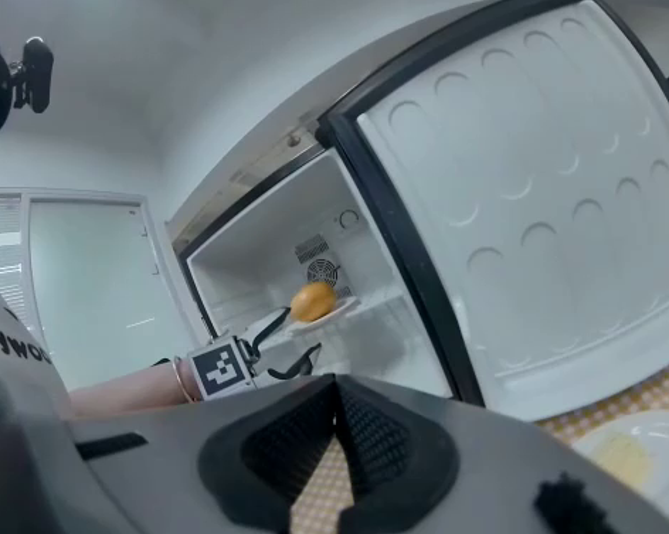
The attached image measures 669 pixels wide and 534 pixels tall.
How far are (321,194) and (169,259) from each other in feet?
5.606

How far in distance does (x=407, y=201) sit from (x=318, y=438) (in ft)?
0.700

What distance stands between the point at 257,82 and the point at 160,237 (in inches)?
55.53

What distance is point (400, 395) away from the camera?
0.259ft

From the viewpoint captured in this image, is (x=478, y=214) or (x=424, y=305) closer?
(x=478, y=214)

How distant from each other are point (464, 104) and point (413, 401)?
0.827ft

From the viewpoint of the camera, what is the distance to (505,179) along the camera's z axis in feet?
0.531

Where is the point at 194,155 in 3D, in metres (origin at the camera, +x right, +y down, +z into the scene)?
(-1.120, -0.897, 1.430)

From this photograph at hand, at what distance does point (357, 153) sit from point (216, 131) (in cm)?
169.1

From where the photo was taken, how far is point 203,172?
1399 mm

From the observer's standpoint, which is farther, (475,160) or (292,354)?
(292,354)

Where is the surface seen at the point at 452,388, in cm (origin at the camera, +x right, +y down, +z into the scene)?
(16.4, 17.0, 25.2)

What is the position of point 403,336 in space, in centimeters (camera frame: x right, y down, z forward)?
(16.6, 16.8, 49.1)

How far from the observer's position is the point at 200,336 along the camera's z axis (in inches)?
56.60

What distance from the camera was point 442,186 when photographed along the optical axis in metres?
0.193

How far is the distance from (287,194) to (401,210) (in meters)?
0.207

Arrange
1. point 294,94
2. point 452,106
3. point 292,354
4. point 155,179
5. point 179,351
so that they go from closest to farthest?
point 452,106
point 292,354
point 294,94
point 179,351
point 155,179

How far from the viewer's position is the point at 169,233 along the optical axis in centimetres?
161.6

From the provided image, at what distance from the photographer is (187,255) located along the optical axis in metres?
0.398

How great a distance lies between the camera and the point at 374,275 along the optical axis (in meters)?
0.497

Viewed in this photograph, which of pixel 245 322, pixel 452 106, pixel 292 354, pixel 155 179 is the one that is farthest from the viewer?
pixel 155 179

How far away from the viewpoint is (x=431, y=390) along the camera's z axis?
298 millimetres

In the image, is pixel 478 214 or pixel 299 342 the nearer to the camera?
pixel 478 214
